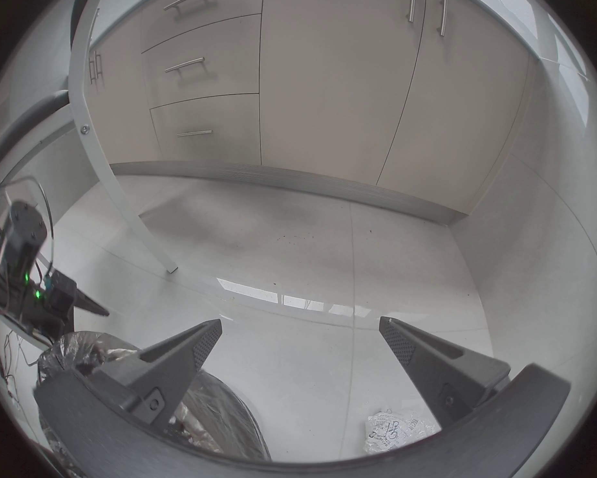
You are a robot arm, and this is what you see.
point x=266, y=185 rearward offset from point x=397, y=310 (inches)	11.8
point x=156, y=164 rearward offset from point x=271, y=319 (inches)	12.2
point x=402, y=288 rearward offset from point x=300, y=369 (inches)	5.0
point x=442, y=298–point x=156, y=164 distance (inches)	49.8
